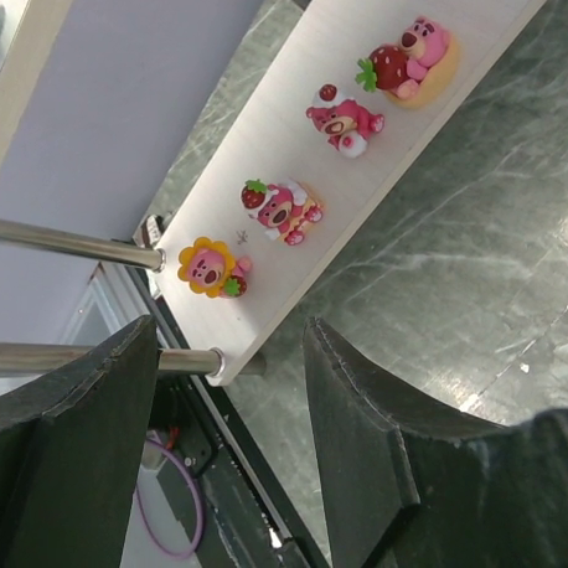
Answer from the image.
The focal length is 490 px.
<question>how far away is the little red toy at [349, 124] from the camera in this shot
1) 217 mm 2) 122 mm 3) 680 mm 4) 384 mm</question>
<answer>4</answer>
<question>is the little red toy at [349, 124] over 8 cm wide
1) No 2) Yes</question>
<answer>1</answer>
